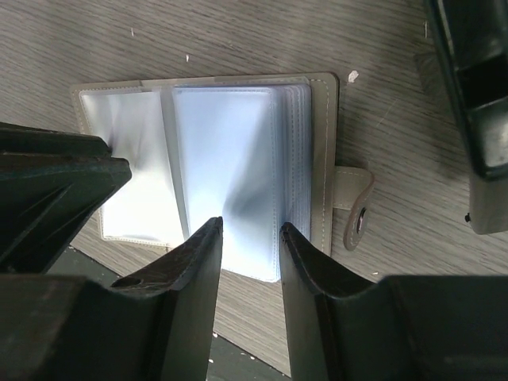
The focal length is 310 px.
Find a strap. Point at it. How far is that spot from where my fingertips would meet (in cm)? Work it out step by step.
Where the fingertips would meet: at (249, 227), depth ≈ 14.9 cm
Strap: at (353, 186), depth ≈ 14.5 cm
Forward = object depth − fingertip depth = 14.5 − 14.9 = -0.4 cm
Right of the fingertips ≈ 4.9 cm
Down from the fingertips ≈ -2.0 cm
Straight-line distance = √(forward² + right² + down²) = √((-0.4)² + 4.9² + (-2.0)²) = 5.3 cm
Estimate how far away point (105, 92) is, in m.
0.17
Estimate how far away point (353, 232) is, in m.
0.15
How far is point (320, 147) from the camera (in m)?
0.14
